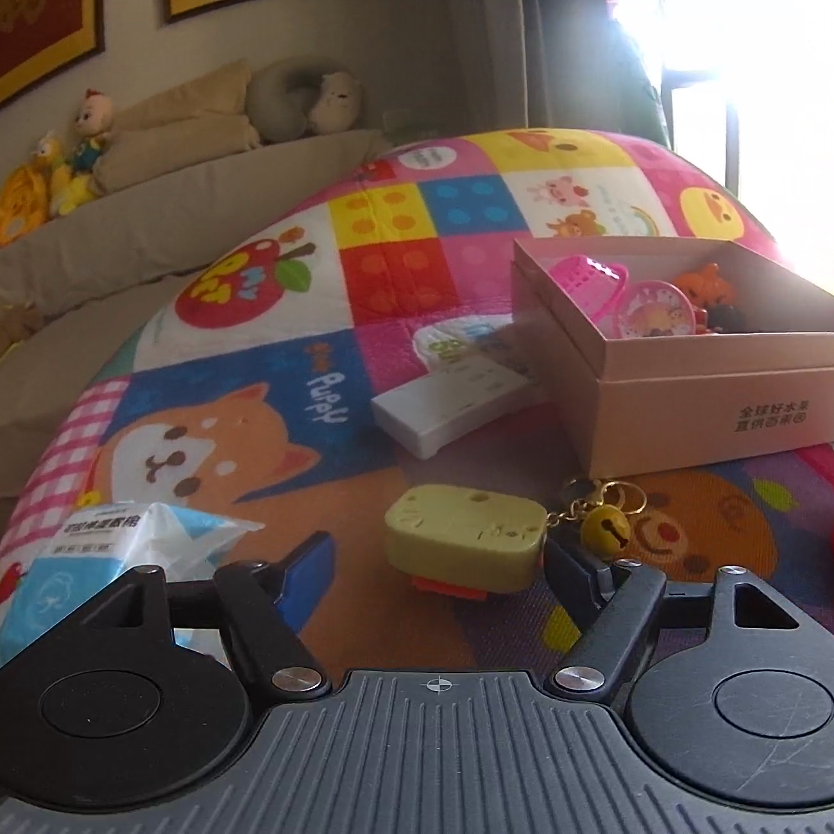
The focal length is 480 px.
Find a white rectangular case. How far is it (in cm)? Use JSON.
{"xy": [449, 408], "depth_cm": 24.5}
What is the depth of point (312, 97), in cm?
103.8
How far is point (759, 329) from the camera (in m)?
0.314
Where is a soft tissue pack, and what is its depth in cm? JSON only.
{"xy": [115, 552], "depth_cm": 13.4}
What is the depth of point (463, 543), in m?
0.146
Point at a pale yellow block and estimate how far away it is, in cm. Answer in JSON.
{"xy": [465, 536], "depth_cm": 14.9}
